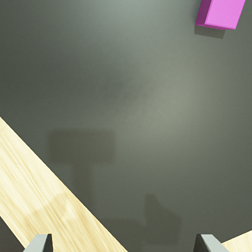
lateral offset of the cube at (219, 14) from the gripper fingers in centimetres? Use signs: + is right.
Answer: 8.9
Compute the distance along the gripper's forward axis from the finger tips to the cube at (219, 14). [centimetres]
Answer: 12.1
